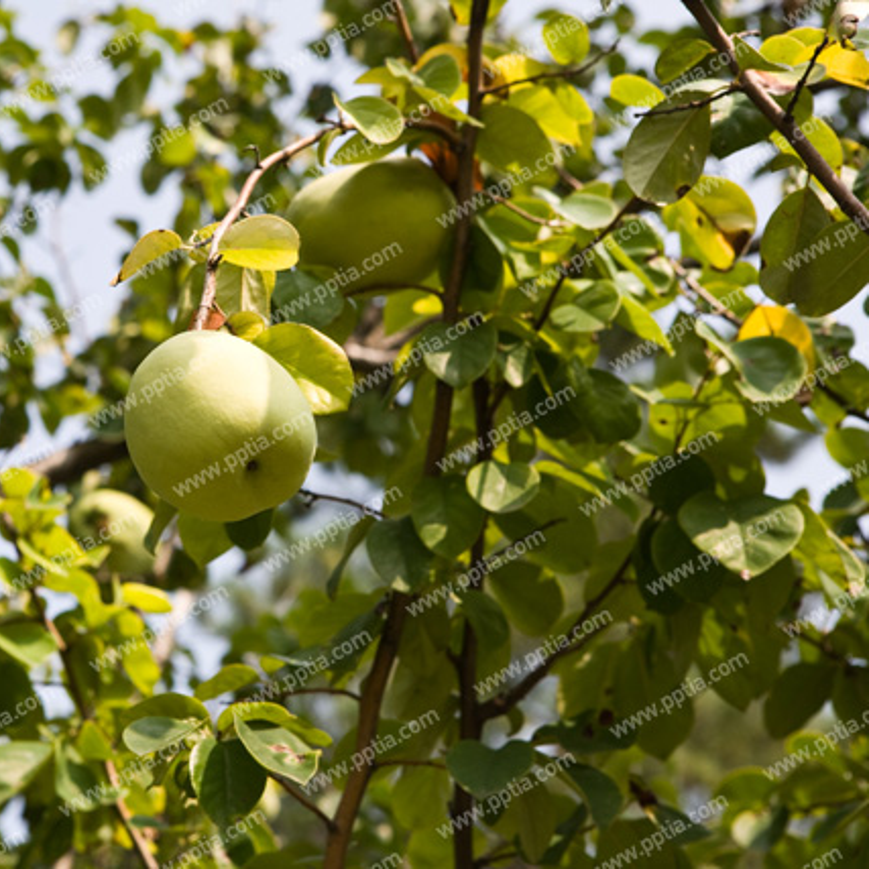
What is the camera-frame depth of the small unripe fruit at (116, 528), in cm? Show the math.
Opposite edges: (122, 492), (122, 578)
Real size across the line of sight: about 5.0 cm
Size in pixels = 578 - 492 = 86 px
Focal length: about 4610 px
Depth = focal length * real size / size in pixels = 4610 * 5.0 / 86 = 268.0 cm
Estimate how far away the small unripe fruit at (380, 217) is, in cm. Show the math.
Opposite edges: (284, 215), (451, 214)
Real size across the line of sight: about 7.6 cm
Size in pixels = sqrt((451 - 284)^2 + (215 - 214)^2) = 167 px
Depth = focal length * real size / size in pixels = 4610 * 7.6 / 167 = 209.8 cm
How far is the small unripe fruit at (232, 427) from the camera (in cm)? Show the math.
Opposite edges: (123, 428), (317, 430)
Real size across the line of sight: about 7.9 cm
Size in pixels = sqrt((317 - 123)^2 + (430 - 428)^2) = 194 px
Depth = focal length * real size / size in pixels = 4610 * 7.9 / 194 = 187.7 cm
